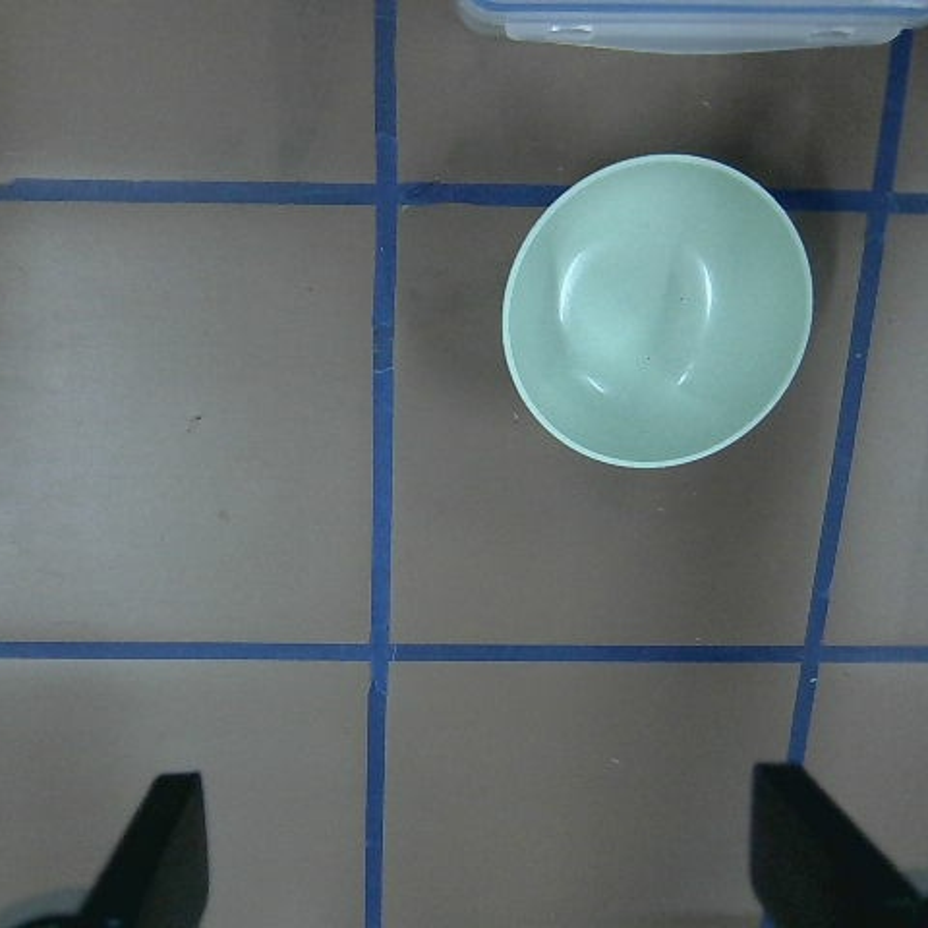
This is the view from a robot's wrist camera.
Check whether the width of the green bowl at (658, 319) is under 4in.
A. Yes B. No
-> B
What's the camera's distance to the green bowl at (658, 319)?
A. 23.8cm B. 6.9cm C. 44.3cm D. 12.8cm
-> C
